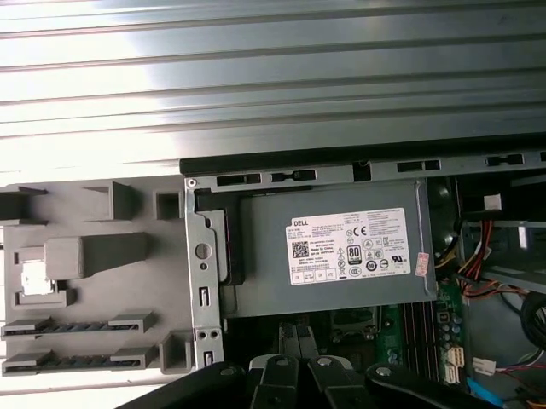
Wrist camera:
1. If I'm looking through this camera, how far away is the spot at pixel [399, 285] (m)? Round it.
0.22 m
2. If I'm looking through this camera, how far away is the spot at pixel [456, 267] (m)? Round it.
0.33 m
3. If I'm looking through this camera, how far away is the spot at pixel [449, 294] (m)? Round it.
0.35 m
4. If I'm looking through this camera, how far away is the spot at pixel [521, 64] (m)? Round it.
0.38 m
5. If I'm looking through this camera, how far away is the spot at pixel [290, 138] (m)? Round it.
0.38 m
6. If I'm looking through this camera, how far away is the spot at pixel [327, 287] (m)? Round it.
0.22 m
